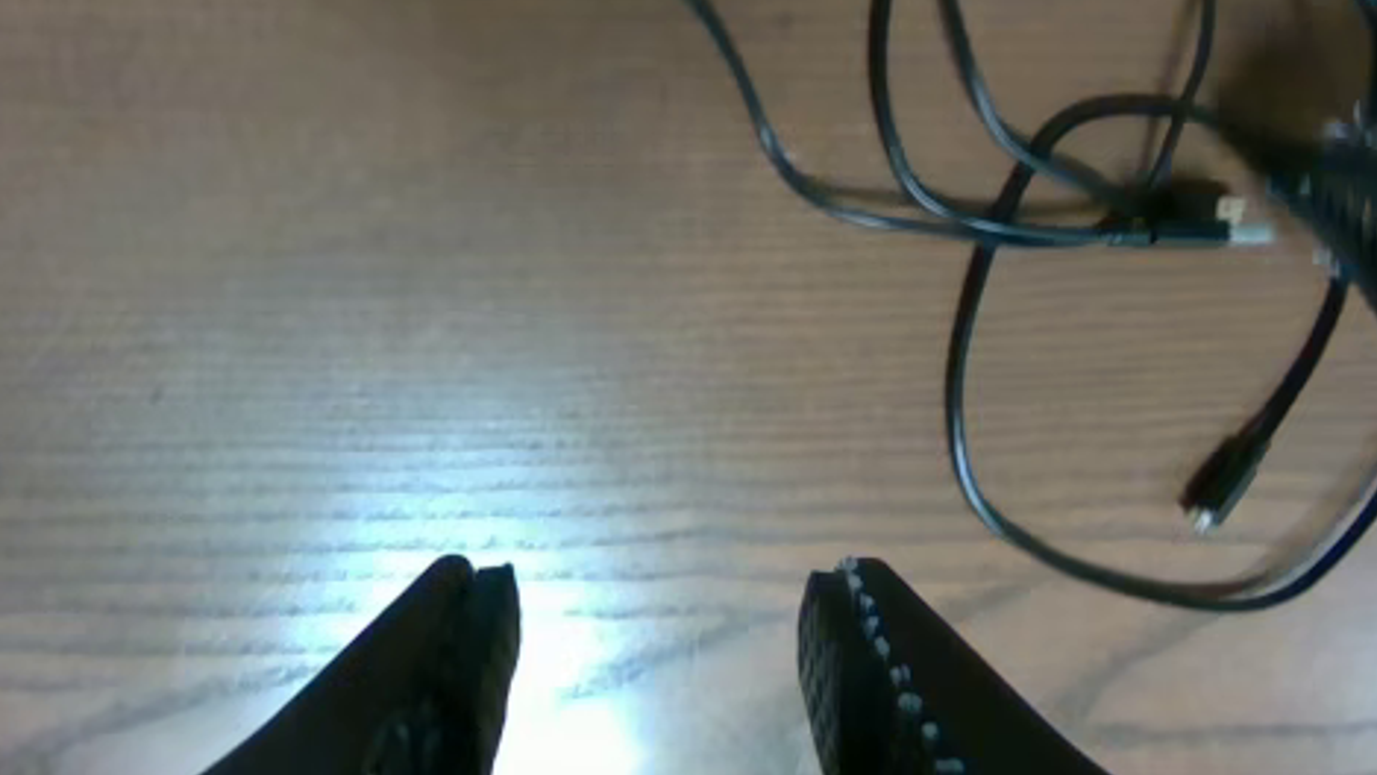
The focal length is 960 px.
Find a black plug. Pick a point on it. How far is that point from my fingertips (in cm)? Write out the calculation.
Where the fingertips would meet: at (651, 615), depth ~ 9.5 cm
Black plug: at (1219, 482), depth ~ 29.4 cm
Ahead = object depth - fingertip depth = 29.4 - 9.5 = 19.9 cm
Right of the fingertips ~ 17.4 cm
Down from the fingertips ~ 3.0 cm
Total distance = sqrt(ahead**2 + right**2 + down**2) = sqrt(19.9**2 + 17.4**2 + 3.0**2) = 26.6 cm
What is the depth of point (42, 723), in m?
0.228
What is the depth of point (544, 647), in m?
0.253
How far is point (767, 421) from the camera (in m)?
0.261
